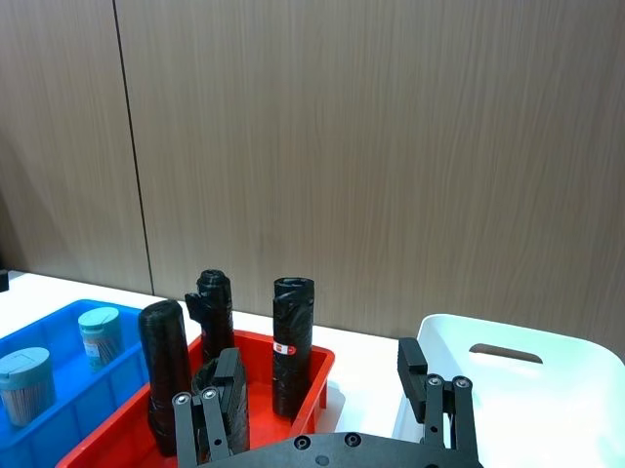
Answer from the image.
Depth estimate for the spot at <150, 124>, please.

25.0 in

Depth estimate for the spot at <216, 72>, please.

22.7 in

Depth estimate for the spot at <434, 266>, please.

22.2 in

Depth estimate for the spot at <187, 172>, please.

25.3 in

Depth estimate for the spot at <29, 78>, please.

26.6 in

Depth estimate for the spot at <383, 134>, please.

20.8 in

